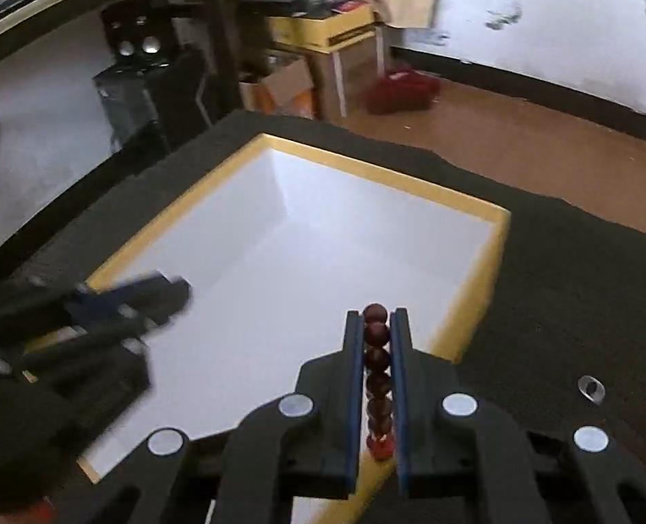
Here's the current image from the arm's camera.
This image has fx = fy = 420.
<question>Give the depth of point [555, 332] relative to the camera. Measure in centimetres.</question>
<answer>32.1 cm.</answer>
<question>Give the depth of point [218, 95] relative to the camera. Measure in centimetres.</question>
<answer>113.9 cm.</answer>
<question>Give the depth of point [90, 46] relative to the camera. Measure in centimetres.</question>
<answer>105.7 cm.</answer>
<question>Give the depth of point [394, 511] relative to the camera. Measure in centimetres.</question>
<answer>25.4 cm.</answer>
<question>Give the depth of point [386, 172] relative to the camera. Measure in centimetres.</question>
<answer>32.8 cm.</answer>
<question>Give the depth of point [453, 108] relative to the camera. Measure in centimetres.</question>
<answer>142.4 cm.</answer>
